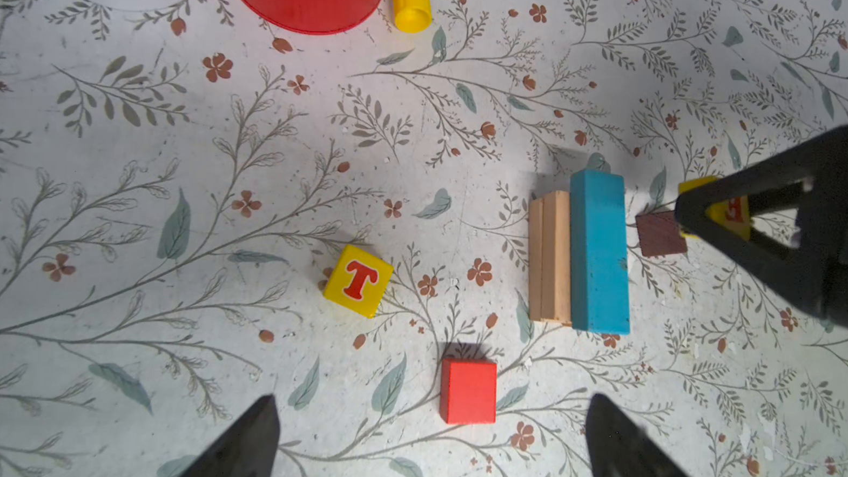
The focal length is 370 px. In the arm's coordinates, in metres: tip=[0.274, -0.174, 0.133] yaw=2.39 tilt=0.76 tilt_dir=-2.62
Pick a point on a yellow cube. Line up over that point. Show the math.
Yellow cube: at (361, 277)
Going straight down, the gripper lands at: (370, 358)
Gap right in the picture ≈ -0.009 m
Gap up in the picture ≈ 0.041 m
Picture right, in the arm's axes = (cos(yaw), sin(yaw)) = (cos(2.39), sin(2.39)) = (-0.731, 0.683)
Picture up, in the arm's axes = (-sin(yaw), cos(yaw)) = (-0.683, -0.731)
Move = gap right · picture right + gap up · picture up = -0.009 · (-0.731, 0.683) + 0.041 · (-0.683, -0.731) = (-0.021, -0.036) m
Goal = tip + move = (0.274, -0.174) + (-0.021, -0.036) = (0.253, -0.210) m
Distance to move = √((-0.021)² + (-0.036)²) = 0.042 m
Lined up to begin with (within 0.02 m)? 0.042 ≥ 0.02, so no
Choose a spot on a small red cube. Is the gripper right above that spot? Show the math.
Small red cube: at (465, 405)
Going straight down, the gripper lands at: (370, 358)
Gap right in the picture ≈ 0.052 m
Gap up in the picture ≈ -0.023 m
Picture right, in the arm's axes = (cos(yaw), sin(yaw)) = (cos(2.39), sin(2.39)) = (-0.731, 0.683)
Picture up, in the arm's axes = (-sin(yaw), cos(yaw)) = (-0.683, -0.731)
Move = gap right · picture right + gap up · picture up = 0.052 · (-0.731, 0.683) + (-0.023) · (-0.683, -0.731) = (-0.022, 0.052) m
Goal = tip + move = (0.274, -0.174) + (-0.022, 0.052) = (0.252, -0.122) m
Distance to move = √((-0.022)² + 0.052²) = 0.056 m
Lined up (within 0.02 m)? 0.056 ≥ 0.02, so no
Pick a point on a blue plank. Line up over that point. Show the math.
Blue plank: at (598, 189)
Going straight down, the gripper lands at: (370, 358)
Gap right in the picture ≈ 0.128 m
Gap up in the picture ≈ 0.091 m
Picture right, in the arm's axes = (cos(yaw), sin(yaw)) = (cos(2.39), sin(2.39)) = (-0.731, 0.683)
Picture up, in the arm's axes = (-sin(yaw), cos(yaw)) = (-0.683, -0.731)
Move = gap right · picture right + gap up · picture up = 0.128 · (-0.731, 0.683) + 0.091 · (-0.683, -0.731) = (-0.156, 0.021) m
Goal = tip + move = (0.274, -0.174) + (-0.156, 0.021) = (0.118, -0.153) m
Distance to move = √((-0.156)² + 0.021²) = 0.157 m
Lined up to begin with (within 0.02 m)? 0.157 ≥ 0.02, so no
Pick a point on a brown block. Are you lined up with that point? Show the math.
Brown block: at (663, 241)
Going straight down, the gripper lands at: (370, 358)
Gap right in the picture ≈ 0.210 m
Gap up in the picture ≈ 0.071 m
Picture right, in the arm's axes = (cos(yaw), sin(yaw)) = (cos(2.39), sin(2.39)) = (-0.731, 0.683)
Picture up, in the arm's axes = (-sin(yaw), cos(yaw)) = (-0.683, -0.731)
Move = gap right · picture right + gap up · picture up = 0.210 · (-0.731, 0.683) + 0.071 · (-0.683, -0.731) = (-0.202, 0.092) m
Goal = tip + move = (0.274, -0.174) + (-0.202, 0.092) = (0.072, -0.082) m
Distance to move = √((-0.202)² + 0.092²) = 0.222 m
Lined up (within 0.02 m)? 0.222 ≥ 0.02, so no
